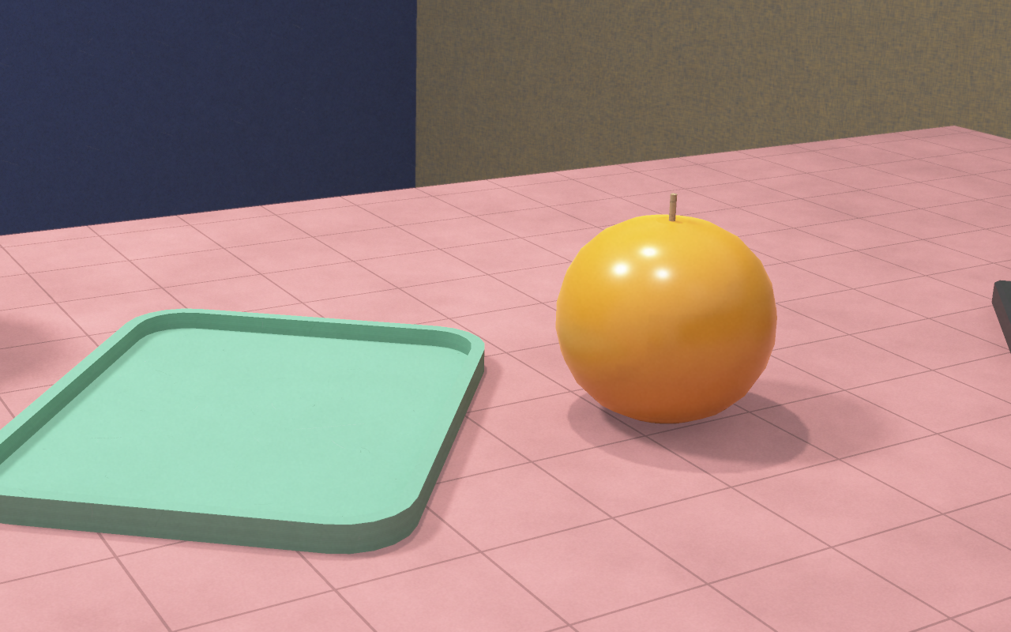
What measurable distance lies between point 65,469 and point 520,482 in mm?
157

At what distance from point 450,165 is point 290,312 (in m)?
3.193

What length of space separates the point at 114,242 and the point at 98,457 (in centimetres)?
28.5

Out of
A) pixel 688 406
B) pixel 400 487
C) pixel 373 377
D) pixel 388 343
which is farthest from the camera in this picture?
pixel 388 343

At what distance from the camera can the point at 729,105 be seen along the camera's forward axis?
10.792ft

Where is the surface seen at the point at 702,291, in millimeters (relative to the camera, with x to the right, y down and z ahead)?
(70, -9, 531)

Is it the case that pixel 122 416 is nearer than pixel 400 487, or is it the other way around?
pixel 400 487

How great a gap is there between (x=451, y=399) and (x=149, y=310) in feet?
0.618

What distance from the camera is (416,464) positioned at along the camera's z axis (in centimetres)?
50.6

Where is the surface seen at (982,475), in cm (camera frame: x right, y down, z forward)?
(17.1, 5.7, 53.5)

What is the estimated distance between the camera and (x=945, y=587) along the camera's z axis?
45.6 cm

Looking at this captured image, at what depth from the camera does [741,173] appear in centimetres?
97.4

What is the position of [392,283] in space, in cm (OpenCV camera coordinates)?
(-5.5, -1.6, 73.1)

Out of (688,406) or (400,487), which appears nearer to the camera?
(400,487)

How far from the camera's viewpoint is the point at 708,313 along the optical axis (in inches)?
20.86

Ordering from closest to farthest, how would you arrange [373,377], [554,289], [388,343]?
[373,377]
[388,343]
[554,289]

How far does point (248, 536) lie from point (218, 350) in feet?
0.566

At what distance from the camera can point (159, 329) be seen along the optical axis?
64.6 cm

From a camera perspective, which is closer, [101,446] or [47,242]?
[101,446]

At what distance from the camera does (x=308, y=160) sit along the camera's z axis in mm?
3620

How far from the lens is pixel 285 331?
0.646 m

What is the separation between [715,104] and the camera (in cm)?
331.1

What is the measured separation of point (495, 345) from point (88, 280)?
0.696 ft
